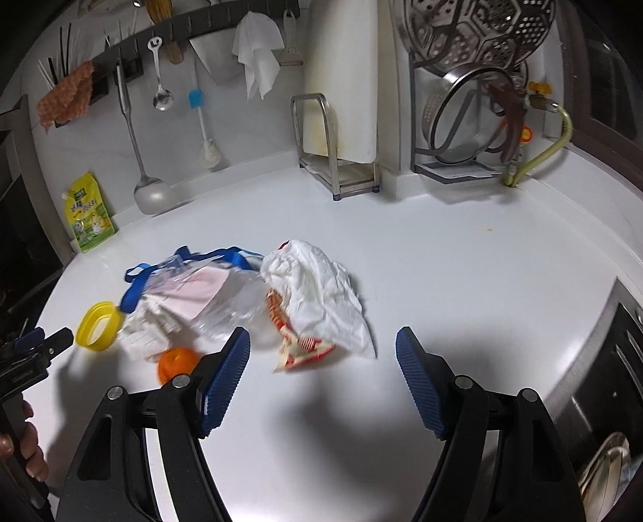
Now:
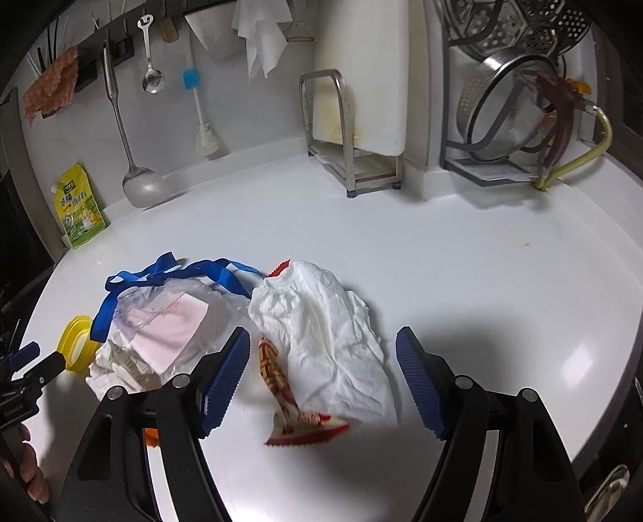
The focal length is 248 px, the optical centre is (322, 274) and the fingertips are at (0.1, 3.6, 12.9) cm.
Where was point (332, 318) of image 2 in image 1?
[321, 275]
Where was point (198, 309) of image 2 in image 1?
[221, 274]
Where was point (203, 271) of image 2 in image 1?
[219, 255]
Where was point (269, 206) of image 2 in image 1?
[268, 210]
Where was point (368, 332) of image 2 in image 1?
[348, 288]
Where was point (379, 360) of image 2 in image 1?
[357, 310]
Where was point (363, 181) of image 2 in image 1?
[346, 186]
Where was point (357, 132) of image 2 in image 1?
[340, 145]
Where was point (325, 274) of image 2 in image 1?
[315, 248]
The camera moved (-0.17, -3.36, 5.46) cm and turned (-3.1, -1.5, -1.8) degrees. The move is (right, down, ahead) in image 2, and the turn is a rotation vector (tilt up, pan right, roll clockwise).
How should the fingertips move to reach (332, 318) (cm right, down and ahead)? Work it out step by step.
In image 1: (321, 275)
Lens distortion: small
Corrected for the turn = (321, 275) rotated by (3.1, 1.5, 1.8) degrees = (328, 262)
Shift in y = 262 - 318 = -56 px
Pixels from centre = 262 - 274 = -12 px
Depth = (focal length × move down - pixels from centre × move ahead) / shift = (248 × (-3.36) - (-12) × 5.46) / (-56) = (-833.28 - (-65.52)) / (-56) = -767.76 / (-56) = 13.7 cm
Right of the camera = (x - centre x) × depth / focal length = (332 - 322) × 13.7 / 248 = 0.6 cm
Down from the camera = (y - centre y) × depth / focal length = (318 - 274) × 13.7 / 248 = 2.4 cm
From the fingertips = (right, down, depth) - fingertips = (0.6, 2.4, 13.7) - (0.1, 3.6, 12.9) = (0.5, -1.2, 0.8) cm
Would the fingertips close on that exact spot? maybe
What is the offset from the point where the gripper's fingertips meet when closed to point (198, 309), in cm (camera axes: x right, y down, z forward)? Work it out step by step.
In image 1: (221, 274)
Lens distortion: too large to triangulate
Depth by eye ≈ 13.8 cm
Right of the camera ≈ -7.7 cm
Down from the camera ≈ 2.2 cm
From the fingertips = (right, down, depth) - fingertips = (-7.7, 2.2, 13.8) - (0.1, 3.6, 12.9) = (-7.8, -1.4, 0.9) cm
Would the fingertips close on that exact spot? no
